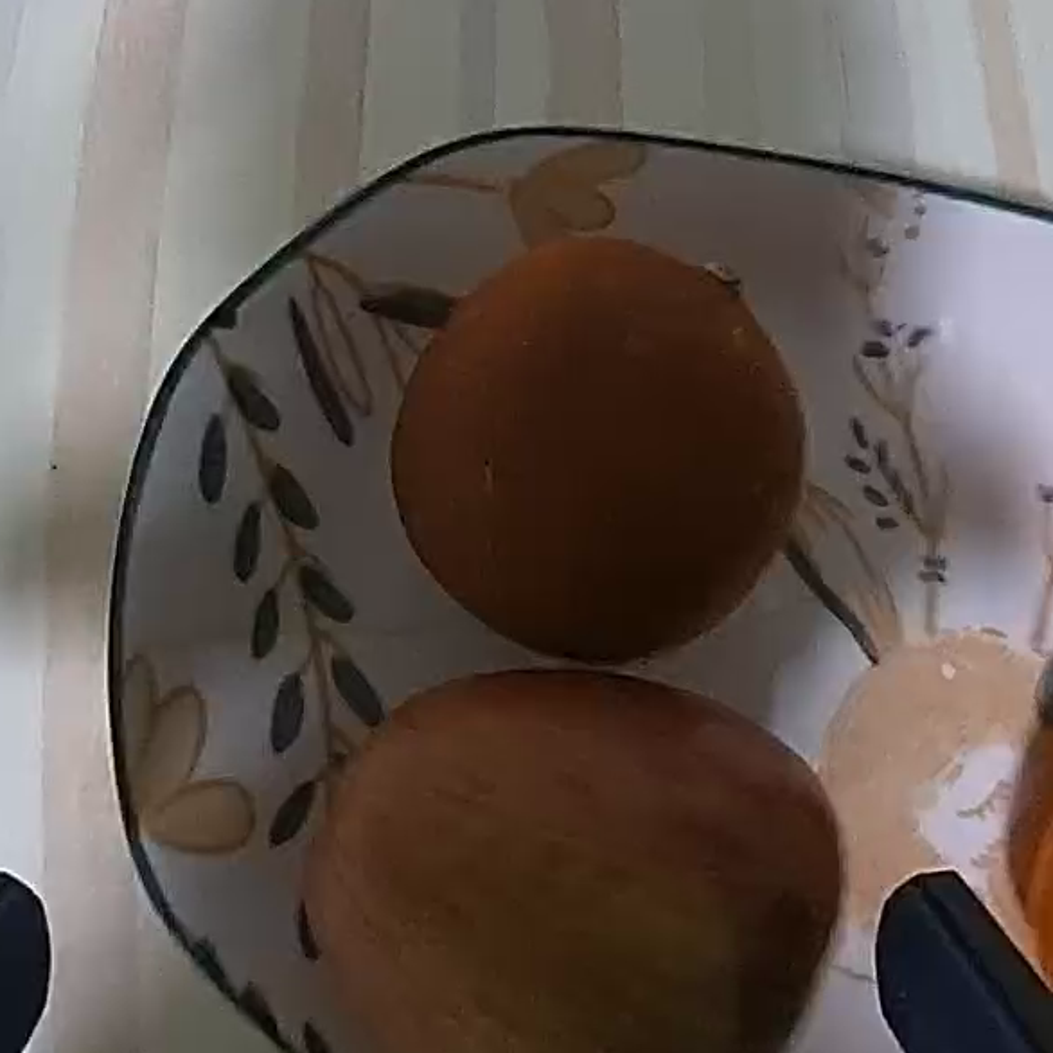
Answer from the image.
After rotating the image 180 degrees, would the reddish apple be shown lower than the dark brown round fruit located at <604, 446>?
No.

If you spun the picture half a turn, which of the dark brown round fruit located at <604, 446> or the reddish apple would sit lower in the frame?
The dark brown round fruit.

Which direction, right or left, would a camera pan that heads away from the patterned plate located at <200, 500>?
Right.

